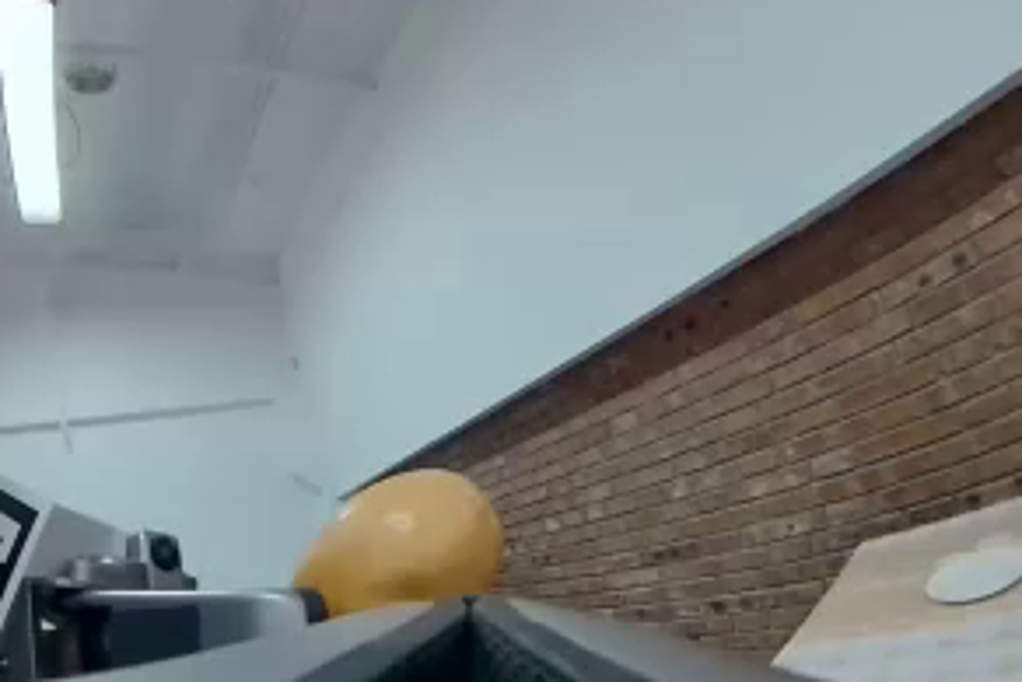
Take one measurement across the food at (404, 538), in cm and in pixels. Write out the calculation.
Actual span: about 6.9 cm
Opposite edges: (304, 554), (498, 525)
Apparent span = sqrt((498 - 304)^2 + (554 - 525)^2) = 196 px
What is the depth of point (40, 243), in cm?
275.2
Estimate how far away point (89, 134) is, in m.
2.220
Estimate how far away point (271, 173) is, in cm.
285.9
